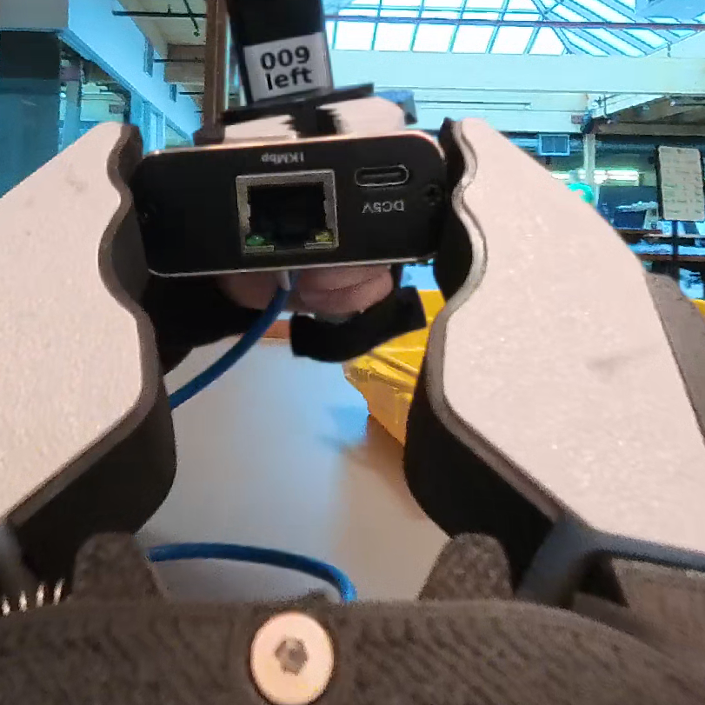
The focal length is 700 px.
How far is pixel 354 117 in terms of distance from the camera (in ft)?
0.724

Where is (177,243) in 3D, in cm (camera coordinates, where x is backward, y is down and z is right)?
(-11.6, -1.9, -3.0)

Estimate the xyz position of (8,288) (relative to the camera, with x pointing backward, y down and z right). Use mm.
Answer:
(-85, -9, -43)

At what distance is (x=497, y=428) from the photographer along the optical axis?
7.7cm

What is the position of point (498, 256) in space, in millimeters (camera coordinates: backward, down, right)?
(-95, -14, 19)

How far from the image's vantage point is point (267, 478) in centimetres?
47.4

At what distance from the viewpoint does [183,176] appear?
0.110 meters

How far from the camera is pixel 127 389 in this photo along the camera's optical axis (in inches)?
2.99

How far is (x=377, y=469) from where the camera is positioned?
1.645 feet

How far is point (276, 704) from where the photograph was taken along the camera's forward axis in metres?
0.056

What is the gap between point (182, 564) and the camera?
0.361 m

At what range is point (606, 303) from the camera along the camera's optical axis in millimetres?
90
